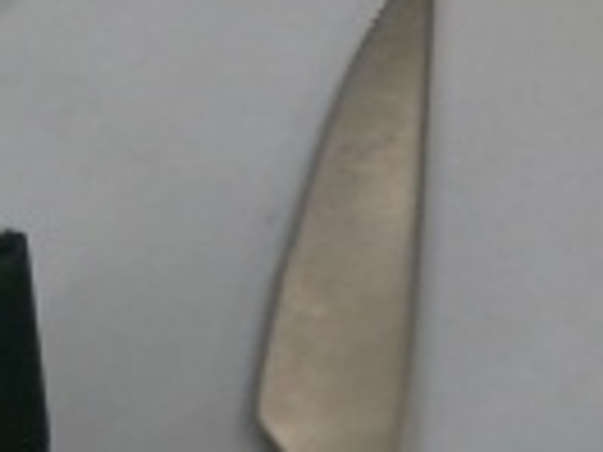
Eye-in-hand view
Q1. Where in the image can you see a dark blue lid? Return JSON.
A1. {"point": null}

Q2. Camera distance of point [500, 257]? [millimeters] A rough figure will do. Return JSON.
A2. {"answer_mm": 156}

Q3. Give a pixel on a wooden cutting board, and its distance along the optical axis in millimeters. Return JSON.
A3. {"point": null, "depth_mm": null}

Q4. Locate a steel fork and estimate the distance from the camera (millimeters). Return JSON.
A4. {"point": null, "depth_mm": null}

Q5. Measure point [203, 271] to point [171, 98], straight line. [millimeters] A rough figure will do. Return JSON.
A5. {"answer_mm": 37}

